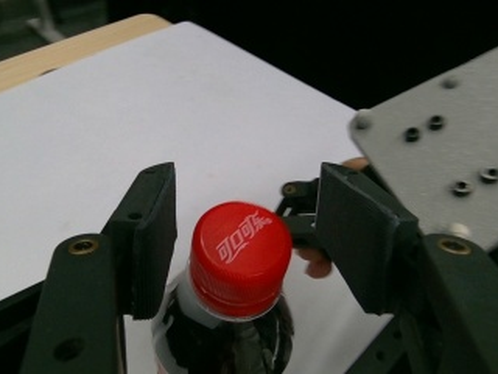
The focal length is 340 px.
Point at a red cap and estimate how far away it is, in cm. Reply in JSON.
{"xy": [241, 239], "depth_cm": 9.6}
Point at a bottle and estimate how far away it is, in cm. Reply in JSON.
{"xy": [232, 262], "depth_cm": 9.0}
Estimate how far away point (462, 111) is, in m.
0.10
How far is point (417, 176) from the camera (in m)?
0.10
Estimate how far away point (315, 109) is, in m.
0.48
